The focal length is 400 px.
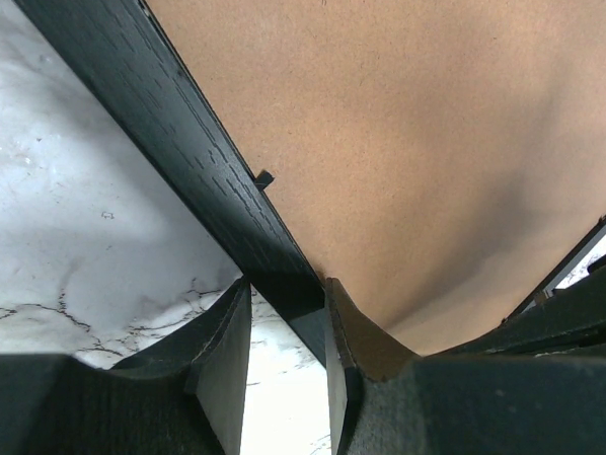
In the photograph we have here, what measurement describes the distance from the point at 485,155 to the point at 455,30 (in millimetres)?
61

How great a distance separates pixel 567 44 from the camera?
16.8cm

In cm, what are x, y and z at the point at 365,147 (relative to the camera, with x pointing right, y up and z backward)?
(2.1, 2.7, -13.3)

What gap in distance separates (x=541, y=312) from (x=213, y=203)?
12.9 cm

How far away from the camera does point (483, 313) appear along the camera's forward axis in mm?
253

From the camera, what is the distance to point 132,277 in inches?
5.10

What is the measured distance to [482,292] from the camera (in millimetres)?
236

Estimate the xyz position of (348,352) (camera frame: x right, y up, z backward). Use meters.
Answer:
(0.009, -0.025, -0.079)

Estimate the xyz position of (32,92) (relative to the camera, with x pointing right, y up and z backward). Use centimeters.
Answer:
(-6.4, 3.2, -9.5)

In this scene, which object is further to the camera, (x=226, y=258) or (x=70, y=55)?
(x=226, y=258)

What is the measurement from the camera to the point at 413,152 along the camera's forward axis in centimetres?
14.7

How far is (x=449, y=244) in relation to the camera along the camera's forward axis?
0.625 feet

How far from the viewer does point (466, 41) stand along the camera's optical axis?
0.136 m

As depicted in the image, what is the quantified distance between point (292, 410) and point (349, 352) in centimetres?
15.9

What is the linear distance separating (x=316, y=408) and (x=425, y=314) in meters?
0.086

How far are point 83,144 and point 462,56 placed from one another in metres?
0.124

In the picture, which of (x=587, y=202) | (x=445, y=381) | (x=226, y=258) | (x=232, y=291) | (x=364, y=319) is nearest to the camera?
(x=445, y=381)

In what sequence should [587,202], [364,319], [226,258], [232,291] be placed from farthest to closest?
[587,202] → [226,258] → [232,291] → [364,319]

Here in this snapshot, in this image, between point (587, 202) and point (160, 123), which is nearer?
point (160, 123)

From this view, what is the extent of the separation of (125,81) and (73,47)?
11 mm

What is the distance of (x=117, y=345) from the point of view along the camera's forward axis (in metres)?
0.137

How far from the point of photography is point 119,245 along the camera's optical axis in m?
0.123

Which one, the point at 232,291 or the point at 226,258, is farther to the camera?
the point at 226,258
